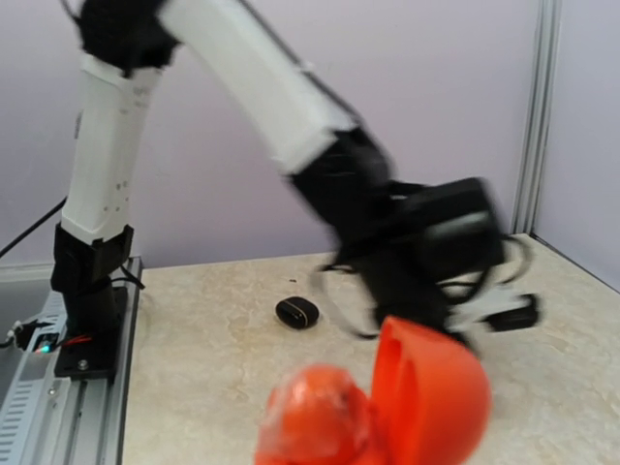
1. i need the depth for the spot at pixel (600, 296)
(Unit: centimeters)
About 67.9 centimeters.
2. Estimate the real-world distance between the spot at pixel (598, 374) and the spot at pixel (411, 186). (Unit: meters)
About 0.339 meters.
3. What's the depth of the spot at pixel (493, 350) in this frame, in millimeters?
About 563 millimeters.
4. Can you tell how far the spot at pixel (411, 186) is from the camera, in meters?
About 0.404 meters.
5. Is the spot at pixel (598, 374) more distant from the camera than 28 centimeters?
Yep.
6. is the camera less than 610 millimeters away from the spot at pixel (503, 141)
Nope.
